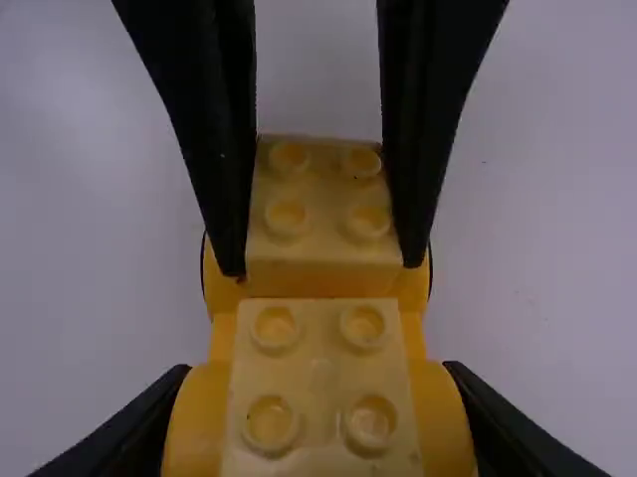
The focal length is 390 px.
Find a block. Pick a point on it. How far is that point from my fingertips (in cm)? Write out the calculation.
Where the fingertips would meet: at (322, 386), depth ≈ 9.5 cm
Block: at (321, 406), depth ≈ 6.4 cm
Forward = object depth - fingertip depth = 6.4 - 9.5 = -3.1 cm
Right of the fingertips ≈ 0.0 cm
Down from the fingertips ≈ -0.8 cm
Distance = √(forward² + right² + down²) = √((-3.1)² + 0.0² + (-0.8)²) = 3.2 cm
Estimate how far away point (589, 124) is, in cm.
17.4
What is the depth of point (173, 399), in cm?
7.4
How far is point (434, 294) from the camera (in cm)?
12.2
